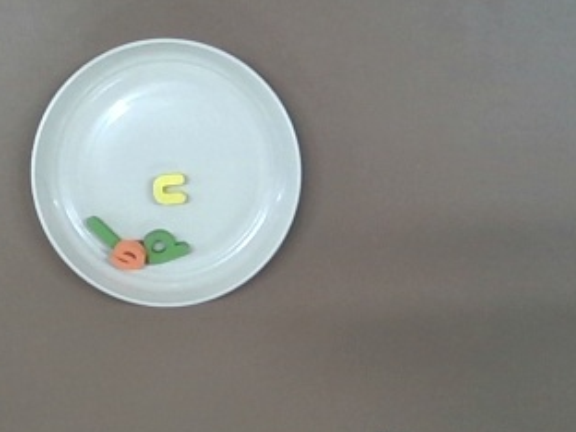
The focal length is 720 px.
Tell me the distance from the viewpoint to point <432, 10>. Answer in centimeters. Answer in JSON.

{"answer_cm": 54.7}

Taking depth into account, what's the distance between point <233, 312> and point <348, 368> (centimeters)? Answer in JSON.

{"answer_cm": 10.3}

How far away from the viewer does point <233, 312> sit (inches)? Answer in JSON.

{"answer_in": 22.3}

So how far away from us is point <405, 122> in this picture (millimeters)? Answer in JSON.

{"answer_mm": 558}

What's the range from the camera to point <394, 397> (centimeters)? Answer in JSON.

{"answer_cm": 59.2}

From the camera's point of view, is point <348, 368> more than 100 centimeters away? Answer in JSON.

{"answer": false}

